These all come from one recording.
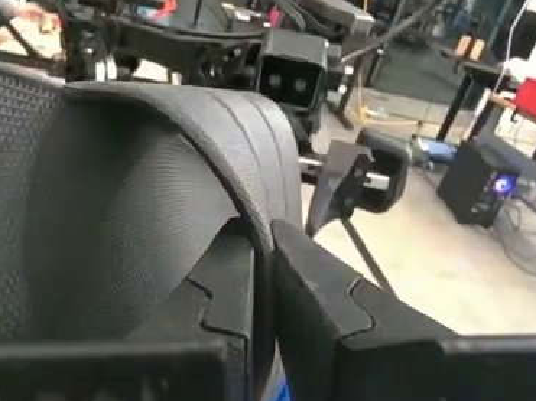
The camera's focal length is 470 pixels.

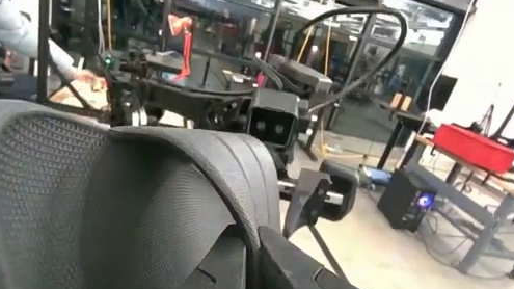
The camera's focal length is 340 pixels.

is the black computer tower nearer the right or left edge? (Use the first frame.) right
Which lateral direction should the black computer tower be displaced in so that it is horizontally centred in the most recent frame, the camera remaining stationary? left
